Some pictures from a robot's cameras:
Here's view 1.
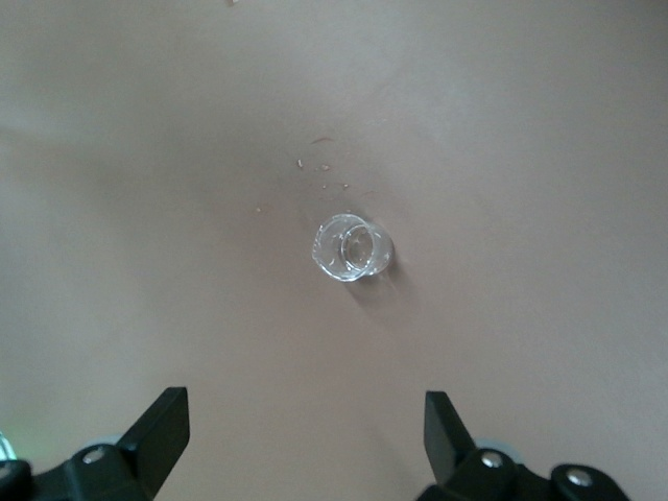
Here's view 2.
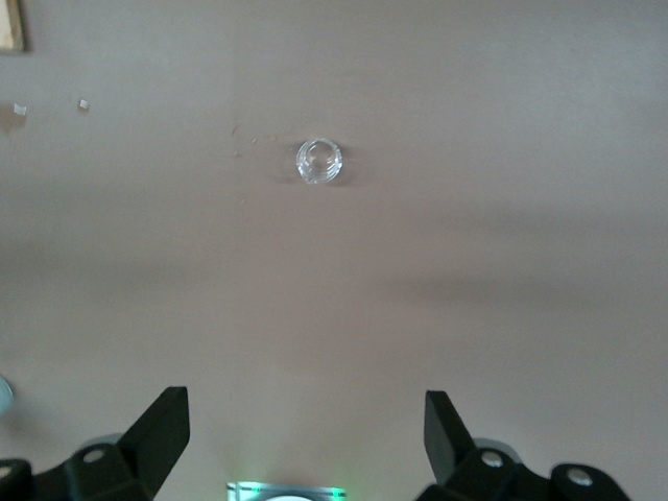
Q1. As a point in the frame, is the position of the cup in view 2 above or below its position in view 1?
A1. above

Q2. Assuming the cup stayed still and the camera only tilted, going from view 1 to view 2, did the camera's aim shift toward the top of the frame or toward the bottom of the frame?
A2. toward the bottom of the frame

